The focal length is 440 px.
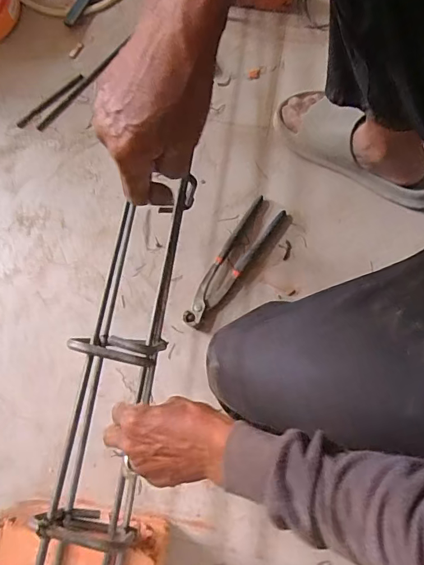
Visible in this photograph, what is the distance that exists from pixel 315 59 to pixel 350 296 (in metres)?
0.489

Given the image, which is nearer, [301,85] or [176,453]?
[176,453]

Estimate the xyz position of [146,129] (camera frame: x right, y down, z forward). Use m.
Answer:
(-0.042, -0.100, 0.273)

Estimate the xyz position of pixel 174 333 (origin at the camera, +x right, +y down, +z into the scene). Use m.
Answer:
(-0.053, 0.066, 0.627)

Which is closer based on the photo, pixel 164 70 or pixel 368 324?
pixel 164 70

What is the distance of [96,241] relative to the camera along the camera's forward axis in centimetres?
66.6

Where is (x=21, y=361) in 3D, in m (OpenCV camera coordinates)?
(-0.267, 0.105, 0.626)

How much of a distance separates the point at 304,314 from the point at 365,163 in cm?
28.7

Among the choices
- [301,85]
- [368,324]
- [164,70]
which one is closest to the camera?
[164,70]

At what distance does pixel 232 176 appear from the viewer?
2.190 feet

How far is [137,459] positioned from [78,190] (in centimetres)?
43.5

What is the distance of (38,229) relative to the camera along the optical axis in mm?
669

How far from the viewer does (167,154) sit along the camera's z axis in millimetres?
296

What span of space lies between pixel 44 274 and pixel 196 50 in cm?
48.6

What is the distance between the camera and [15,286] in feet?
2.144

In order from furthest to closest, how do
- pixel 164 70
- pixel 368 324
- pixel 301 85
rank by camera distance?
pixel 301 85
pixel 368 324
pixel 164 70

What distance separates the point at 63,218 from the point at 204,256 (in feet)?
0.747

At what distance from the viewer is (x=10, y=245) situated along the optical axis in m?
0.662

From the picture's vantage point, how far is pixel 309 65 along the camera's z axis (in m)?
0.715

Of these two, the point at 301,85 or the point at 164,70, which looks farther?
the point at 301,85

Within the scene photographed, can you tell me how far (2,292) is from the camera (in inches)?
25.64

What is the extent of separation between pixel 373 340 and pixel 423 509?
0.148 meters

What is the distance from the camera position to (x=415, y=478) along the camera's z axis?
31.6 centimetres
